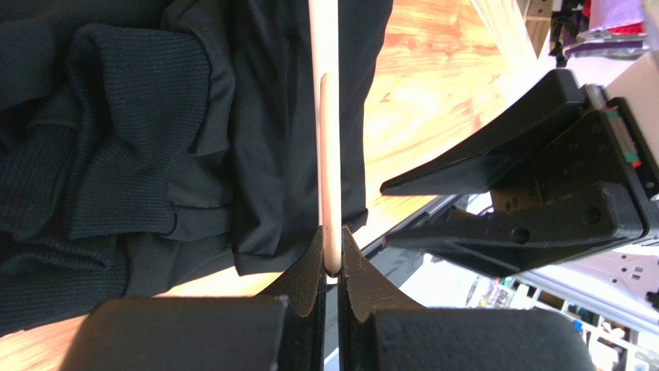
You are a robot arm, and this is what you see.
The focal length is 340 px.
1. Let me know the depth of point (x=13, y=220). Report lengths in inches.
The depth is 5.3 inches.
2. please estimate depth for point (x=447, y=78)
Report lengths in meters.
It's roughly 0.507 meters from the lens.
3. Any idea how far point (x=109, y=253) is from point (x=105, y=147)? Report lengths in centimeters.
Approximately 5.2 centimeters.
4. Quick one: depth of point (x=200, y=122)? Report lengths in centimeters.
I'd estimate 19.8 centimeters.
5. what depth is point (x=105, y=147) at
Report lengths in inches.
The camera is 6.0 inches from point (x=105, y=147).
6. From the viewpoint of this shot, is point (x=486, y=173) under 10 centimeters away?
no
